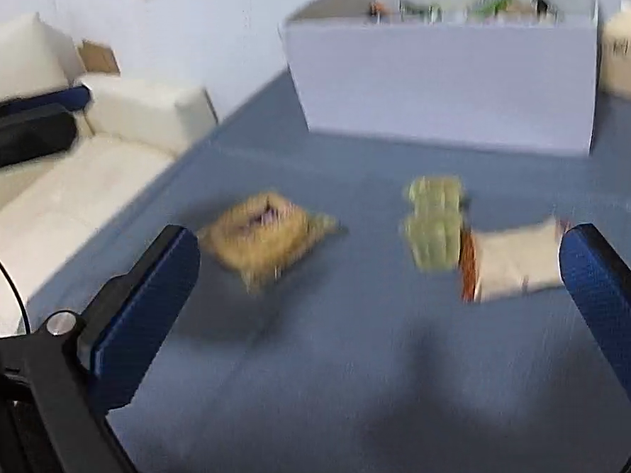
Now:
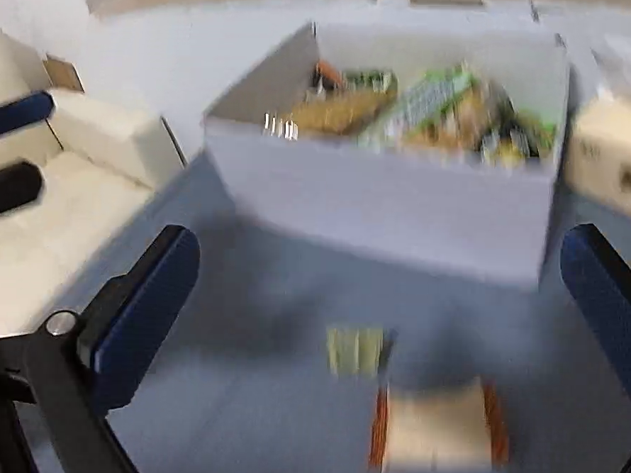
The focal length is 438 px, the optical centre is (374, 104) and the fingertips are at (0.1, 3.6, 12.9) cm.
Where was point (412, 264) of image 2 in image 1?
[475, 146]
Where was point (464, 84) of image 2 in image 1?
out of view
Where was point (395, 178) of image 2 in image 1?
[461, 50]
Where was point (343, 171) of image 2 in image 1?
[415, 50]
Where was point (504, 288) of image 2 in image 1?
[561, 158]
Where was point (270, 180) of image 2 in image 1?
[346, 75]
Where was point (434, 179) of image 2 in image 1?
[498, 41]
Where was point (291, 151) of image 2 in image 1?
[371, 34]
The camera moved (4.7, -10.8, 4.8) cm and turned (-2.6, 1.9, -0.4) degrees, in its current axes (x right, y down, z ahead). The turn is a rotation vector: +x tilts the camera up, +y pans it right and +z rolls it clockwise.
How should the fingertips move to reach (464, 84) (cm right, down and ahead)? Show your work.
Same point in image 1: out of view, so can't triangulate
Depth by eye ≈ 36.9 cm
Right of the camera = (x − centre x) × depth ÷ focal length = (464 − 374) × 36.9 ÷ 438 = 7.6 cm
Down from the camera = (y − centre y) × depth ÷ focal length = (84 − 104) × 36.9 ÷ 438 = -1.7 cm
Offset = (right, down, depth) − fingertips = (7.6, -1.7, 36.9) − (0.1, 3.6, 12.9) = (7.5, -5.3, 24.0) cm
Would the fingertips close on that exact spot? no
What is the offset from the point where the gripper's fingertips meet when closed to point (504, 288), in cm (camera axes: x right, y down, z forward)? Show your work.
Same point in image 1: (561, 158)
Lens distortion: too large to triangulate
Depth by eye ≈ 29.8 cm
Right of the camera ≈ 9.8 cm
Down from the camera ≈ 13.9 cm
Offset = (right, down, depth) − fingertips = (9.8, 13.9, 29.8) − (0.1, 3.6, 12.9) = (9.7, 10.3, 16.9) cm
Would the fingertips close on that exact spot? no
